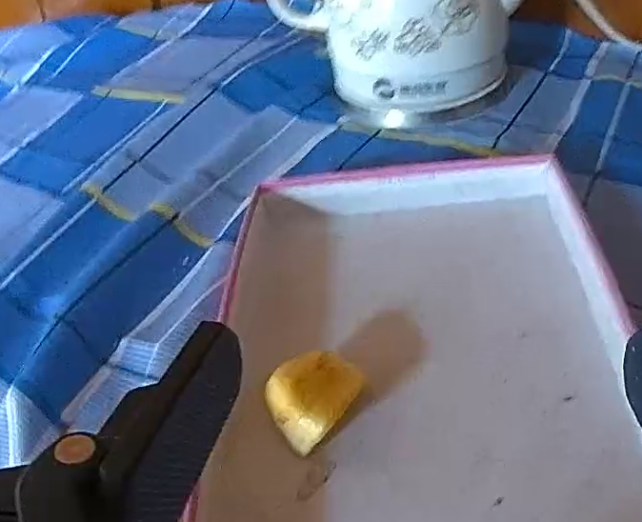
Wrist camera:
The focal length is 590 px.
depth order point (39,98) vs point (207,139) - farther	point (39,98)
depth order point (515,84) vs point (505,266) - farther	point (515,84)
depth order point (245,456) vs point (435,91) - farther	point (435,91)
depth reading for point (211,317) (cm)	30.0
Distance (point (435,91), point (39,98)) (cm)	48.4
